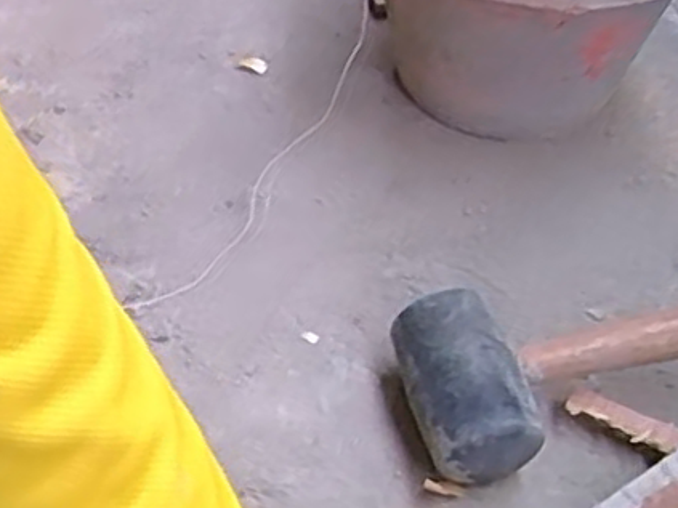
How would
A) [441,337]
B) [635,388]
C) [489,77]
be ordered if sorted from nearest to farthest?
1. [441,337]
2. [635,388]
3. [489,77]

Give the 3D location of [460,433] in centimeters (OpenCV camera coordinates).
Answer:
(5.8, 8.6, 48.5)

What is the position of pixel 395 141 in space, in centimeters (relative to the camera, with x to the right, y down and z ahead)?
(4.0, -8.0, 70.1)

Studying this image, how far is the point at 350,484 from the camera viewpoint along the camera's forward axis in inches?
20.64

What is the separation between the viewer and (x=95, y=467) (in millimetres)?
233

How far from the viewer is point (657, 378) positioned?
1.918 feet

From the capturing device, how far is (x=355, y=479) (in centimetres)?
52.5

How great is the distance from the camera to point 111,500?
0.240m

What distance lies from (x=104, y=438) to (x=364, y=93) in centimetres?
51.9

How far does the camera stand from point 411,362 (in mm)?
522

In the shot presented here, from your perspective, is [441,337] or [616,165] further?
[616,165]

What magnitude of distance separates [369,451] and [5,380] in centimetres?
34.9

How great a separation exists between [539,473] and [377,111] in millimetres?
299

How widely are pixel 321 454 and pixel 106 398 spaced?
0.312 meters

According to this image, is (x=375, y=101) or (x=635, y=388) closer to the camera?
(x=635, y=388)

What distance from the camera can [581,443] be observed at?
1.785ft

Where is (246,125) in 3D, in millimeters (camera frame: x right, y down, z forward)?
(-67, -92, 700)

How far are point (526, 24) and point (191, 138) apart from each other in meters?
0.249

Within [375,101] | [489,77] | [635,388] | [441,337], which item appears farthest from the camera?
[375,101]

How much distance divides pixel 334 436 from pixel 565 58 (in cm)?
27.6

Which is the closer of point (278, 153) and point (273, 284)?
point (273, 284)

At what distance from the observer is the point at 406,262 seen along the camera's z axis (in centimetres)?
62.8

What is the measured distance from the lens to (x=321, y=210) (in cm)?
65.2
